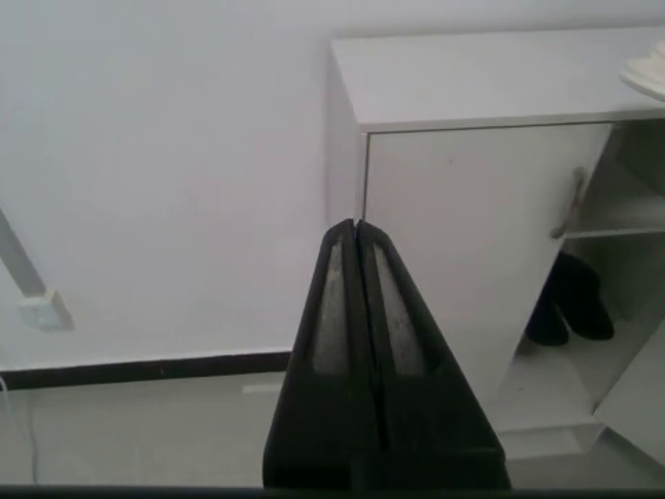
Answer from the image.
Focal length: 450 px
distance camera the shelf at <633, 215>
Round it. Around 24 inches.
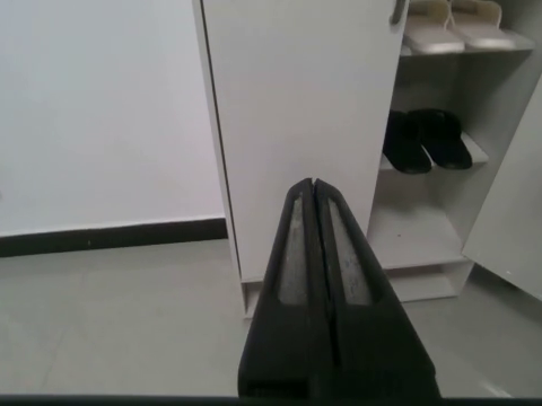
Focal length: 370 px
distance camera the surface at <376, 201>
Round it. Around 33 inches.
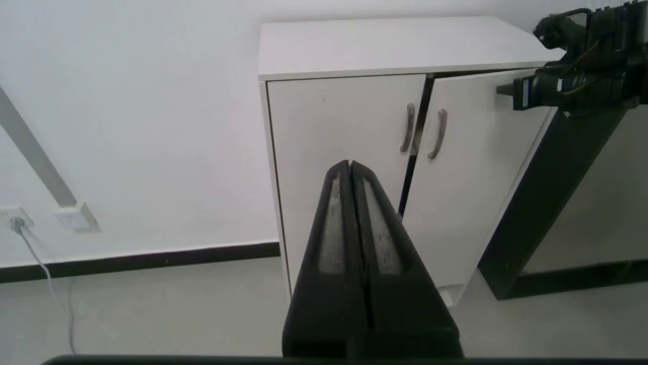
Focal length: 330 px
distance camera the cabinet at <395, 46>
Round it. Around 20 inches.
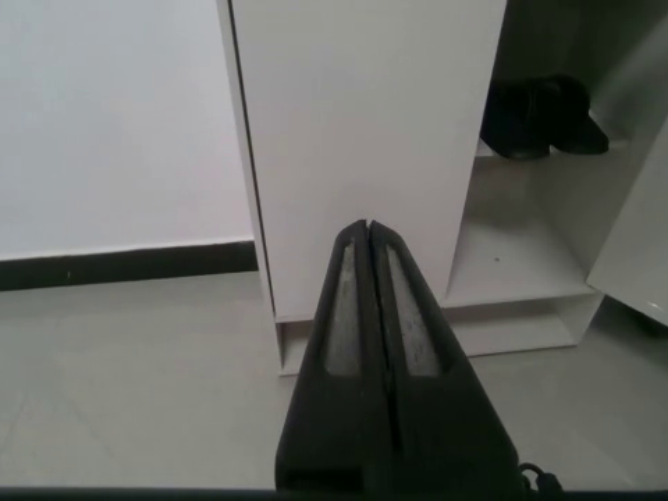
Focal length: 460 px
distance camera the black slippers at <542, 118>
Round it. Around 23 inches.
